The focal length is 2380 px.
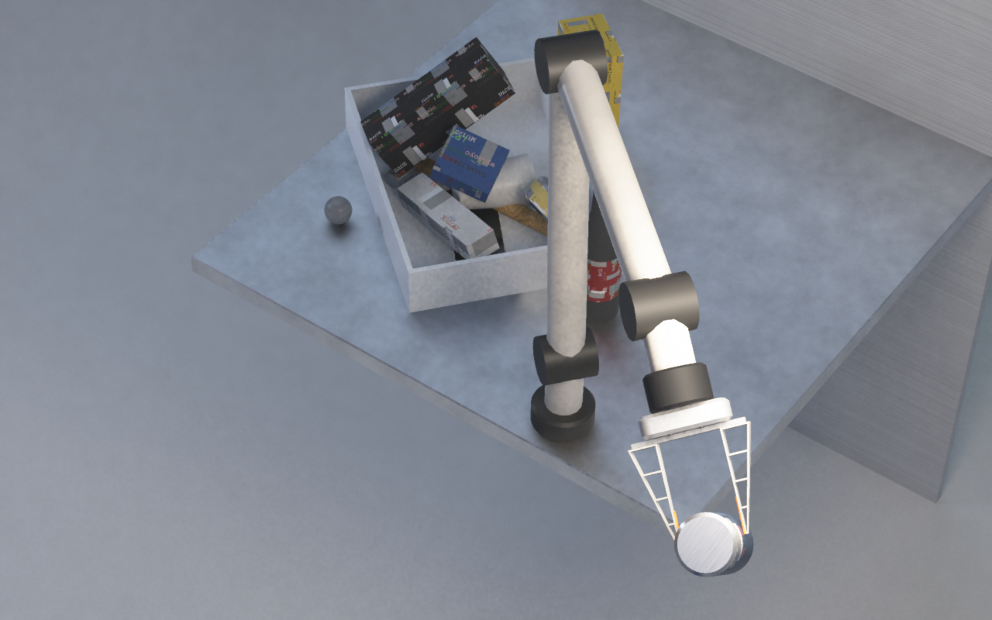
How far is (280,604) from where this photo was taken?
384.8 cm

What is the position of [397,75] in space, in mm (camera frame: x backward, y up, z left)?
(-4798, 473, 199)

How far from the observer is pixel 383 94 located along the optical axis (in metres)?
3.485

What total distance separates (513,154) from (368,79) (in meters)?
1.361

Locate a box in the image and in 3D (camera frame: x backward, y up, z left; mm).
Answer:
(437,107), at (-3351, 286, 82)

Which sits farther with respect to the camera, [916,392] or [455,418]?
[455,418]

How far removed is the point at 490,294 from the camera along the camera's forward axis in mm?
3265

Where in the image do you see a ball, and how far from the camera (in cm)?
(338, 210), 334.2 cm

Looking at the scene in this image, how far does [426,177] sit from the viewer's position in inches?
132.69

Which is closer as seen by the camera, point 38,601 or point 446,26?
point 38,601

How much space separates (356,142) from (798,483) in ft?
3.538

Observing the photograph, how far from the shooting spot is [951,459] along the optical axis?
4.092 m

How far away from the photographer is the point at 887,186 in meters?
3.445

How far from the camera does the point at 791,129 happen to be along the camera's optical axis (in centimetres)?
353.1

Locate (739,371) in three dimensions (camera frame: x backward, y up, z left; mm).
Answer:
(-3180, -82, -326)

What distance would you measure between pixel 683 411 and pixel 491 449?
1.610 m

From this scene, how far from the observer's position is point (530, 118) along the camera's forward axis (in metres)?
3.535

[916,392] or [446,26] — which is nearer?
[916,392]

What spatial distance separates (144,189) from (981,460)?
164.9 centimetres
